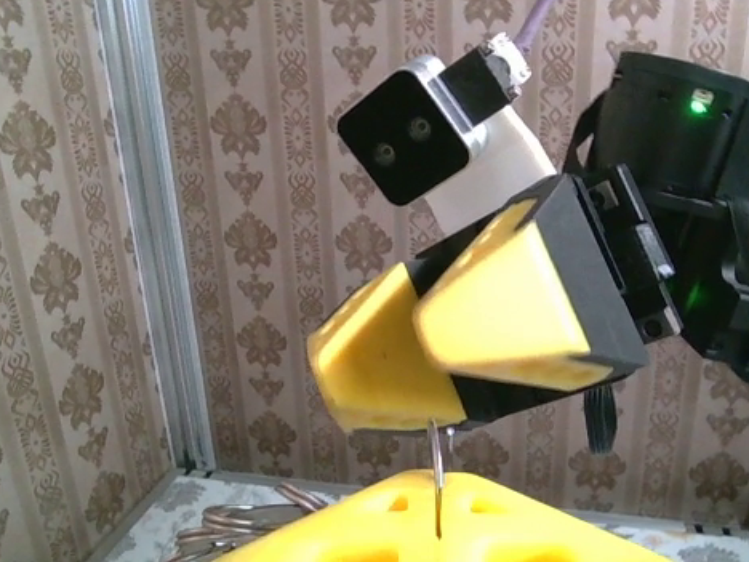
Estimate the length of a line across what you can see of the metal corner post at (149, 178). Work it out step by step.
True span ≈ 5.3 cm
Opposite edges: (125, 182), (173, 175)
Span in pixels = √((173 − 125)² + (182 − 175)²) = 49 px
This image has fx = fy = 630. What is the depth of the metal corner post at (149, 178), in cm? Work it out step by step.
Depth = focal length × true span ÷ span in pixels = 630 × 5.3 ÷ 49 = 68.1 cm
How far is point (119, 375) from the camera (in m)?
0.728
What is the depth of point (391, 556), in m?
0.069
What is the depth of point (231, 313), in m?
0.789
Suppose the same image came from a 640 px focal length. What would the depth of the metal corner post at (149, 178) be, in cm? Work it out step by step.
Depth = focal length × true span ÷ span in pixels = 640 × 5.3 ÷ 49 = 69.2 cm
